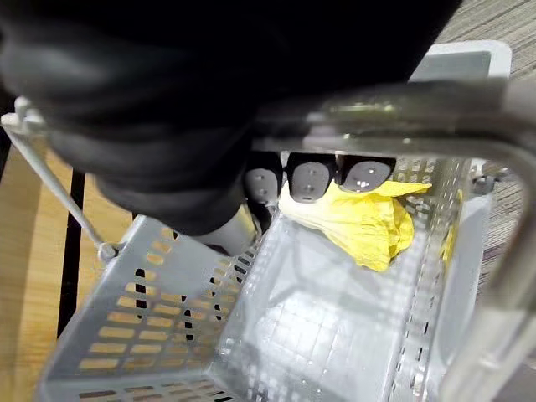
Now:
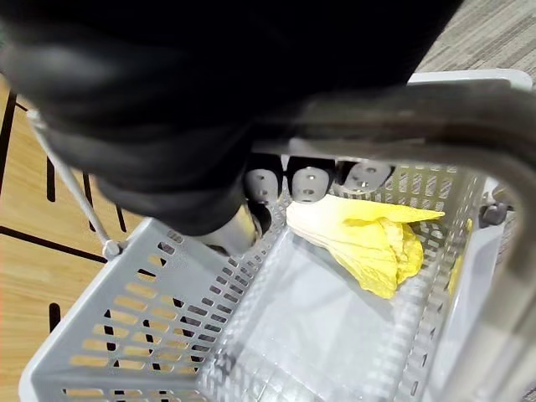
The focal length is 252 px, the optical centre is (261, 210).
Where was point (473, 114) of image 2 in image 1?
on the gripper
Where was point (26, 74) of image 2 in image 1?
on the gripper
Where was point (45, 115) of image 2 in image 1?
on the gripper
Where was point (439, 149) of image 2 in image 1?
on the gripper
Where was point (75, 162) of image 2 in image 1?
on the gripper
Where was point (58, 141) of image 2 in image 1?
on the gripper
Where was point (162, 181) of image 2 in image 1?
on the gripper
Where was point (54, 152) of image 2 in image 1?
on the gripper
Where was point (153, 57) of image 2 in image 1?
on the gripper
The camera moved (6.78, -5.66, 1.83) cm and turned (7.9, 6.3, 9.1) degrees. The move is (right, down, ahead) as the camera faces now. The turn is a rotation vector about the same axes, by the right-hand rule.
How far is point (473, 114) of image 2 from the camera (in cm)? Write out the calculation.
Same point in image 1: it moves with the camera, so can't triangulate
Estimated depth ≈ 4.4 cm
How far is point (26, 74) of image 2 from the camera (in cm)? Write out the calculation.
Same point in image 1: it moves with the camera, so can't triangulate
Estimated depth ≈ 4.1 cm
